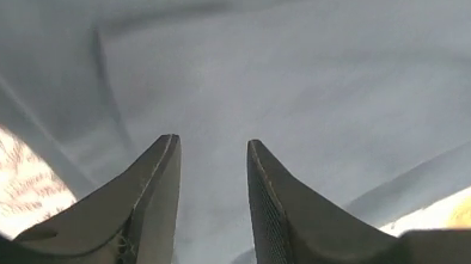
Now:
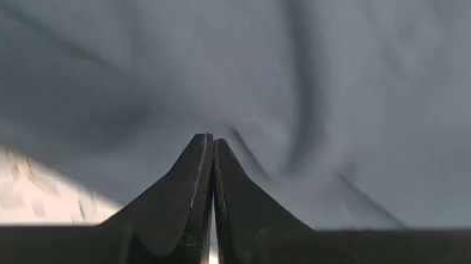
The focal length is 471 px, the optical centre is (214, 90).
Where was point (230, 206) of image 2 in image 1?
on the gripper
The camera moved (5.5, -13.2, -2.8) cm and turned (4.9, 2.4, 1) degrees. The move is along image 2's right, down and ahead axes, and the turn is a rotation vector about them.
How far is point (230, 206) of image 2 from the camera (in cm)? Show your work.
Same point in image 1: it moves with the camera, so can't triangulate
Depth by eye ≈ 9.0 cm
